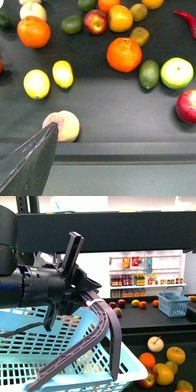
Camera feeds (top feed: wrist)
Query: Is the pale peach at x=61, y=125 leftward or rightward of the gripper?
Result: left
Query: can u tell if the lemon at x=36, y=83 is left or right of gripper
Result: left
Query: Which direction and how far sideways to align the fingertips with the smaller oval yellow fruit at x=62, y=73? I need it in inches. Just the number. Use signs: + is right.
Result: -6.1
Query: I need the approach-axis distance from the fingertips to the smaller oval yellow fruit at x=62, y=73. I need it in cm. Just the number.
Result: 37.9
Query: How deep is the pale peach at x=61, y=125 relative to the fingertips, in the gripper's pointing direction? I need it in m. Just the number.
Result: 0.238
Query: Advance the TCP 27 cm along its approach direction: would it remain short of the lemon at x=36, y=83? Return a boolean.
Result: True
